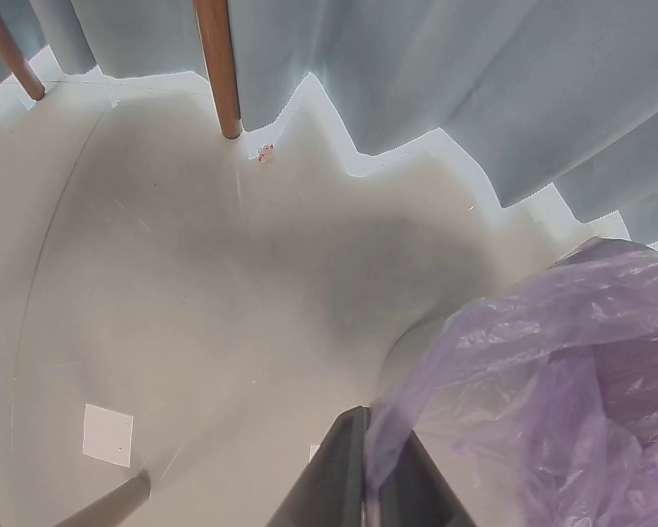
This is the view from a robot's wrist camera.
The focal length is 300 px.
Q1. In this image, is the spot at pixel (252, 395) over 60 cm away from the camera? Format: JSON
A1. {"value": false}

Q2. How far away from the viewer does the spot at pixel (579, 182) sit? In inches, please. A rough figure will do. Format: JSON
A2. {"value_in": 14}

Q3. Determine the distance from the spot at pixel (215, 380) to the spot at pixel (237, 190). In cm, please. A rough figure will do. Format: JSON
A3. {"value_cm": 22}

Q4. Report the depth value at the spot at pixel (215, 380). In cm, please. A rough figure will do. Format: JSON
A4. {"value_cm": 30}

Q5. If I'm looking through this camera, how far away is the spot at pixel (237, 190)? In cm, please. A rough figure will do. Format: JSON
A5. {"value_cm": 36}

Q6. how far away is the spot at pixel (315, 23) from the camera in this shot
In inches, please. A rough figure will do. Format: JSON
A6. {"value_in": 12}

